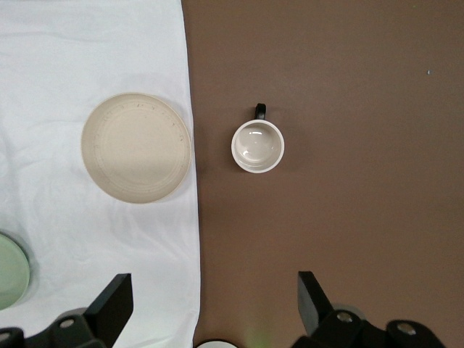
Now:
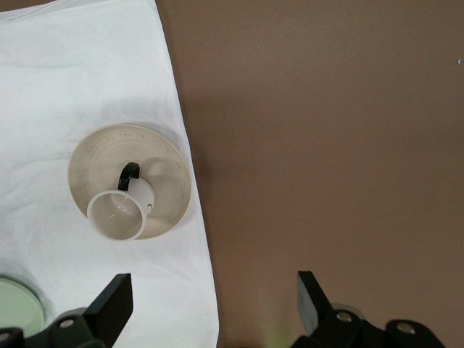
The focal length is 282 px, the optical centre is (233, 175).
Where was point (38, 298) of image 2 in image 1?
[27, 259]
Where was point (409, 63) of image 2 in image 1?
[389, 67]
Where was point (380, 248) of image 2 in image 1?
[362, 240]
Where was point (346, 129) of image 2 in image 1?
[333, 120]
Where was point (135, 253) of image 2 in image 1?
[128, 221]
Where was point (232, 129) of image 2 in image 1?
[233, 110]
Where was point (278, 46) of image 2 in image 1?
[278, 42]
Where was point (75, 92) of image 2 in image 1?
[101, 64]
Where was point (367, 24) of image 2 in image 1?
[354, 31]
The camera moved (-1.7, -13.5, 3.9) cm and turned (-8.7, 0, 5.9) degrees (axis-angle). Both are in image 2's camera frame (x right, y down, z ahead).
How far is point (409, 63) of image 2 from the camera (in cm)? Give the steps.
Match in image 1: (389, 67)
Lens distortion: small
With the camera's turn undone = (389, 67) rotated by (8.7, 0, -5.9) degrees = (386, -3)
Parallax in y = -3 − 63 = -66 px
Pixels from centre = -3 − 175 = -178 px
Depth = (focal length × move down − pixels from centre × move ahead) / parallax = (282 × (-13.5) − (-178) × 3.9) / (-66) = (-3807 − (-694.2)) / (-66) = -3112.8 / (-66) = 47.2 cm
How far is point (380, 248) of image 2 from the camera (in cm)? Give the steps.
Match in image 1: (362, 240)
Lens distortion: small
With the camera's turn undone = (362, 240) rotated by (8.7, 0, -5.9) degrees = (363, 183)
Parallax in y = 183 − 248 = -65 px
Pixels from centre = 183 − 175 = 8 px
Depth = (focal length × move down − pixels from centre × move ahead) / parallax = (282 × (-13.5) − 8 × 3.9) / (-65) = (-3807 − 31.2) / (-65) = -3838.2 / (-65) = 59.0 cm
